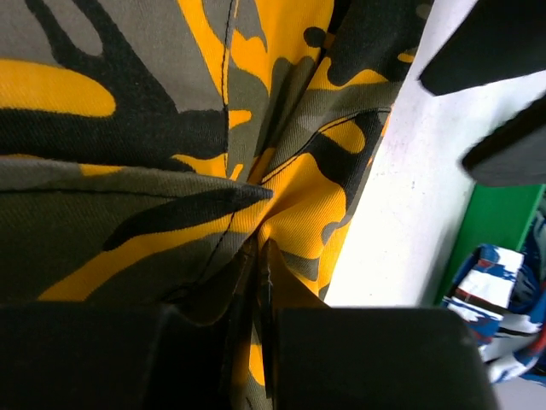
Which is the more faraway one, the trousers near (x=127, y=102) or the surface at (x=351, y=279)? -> the surface at (x=351, y=279)
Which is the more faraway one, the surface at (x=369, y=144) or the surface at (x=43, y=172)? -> the surface at (x=369, y=144)
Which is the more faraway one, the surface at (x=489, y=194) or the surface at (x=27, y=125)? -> the surface at (x=489, y=194)
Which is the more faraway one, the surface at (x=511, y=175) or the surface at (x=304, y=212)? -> the surface at (x=304, y=212)
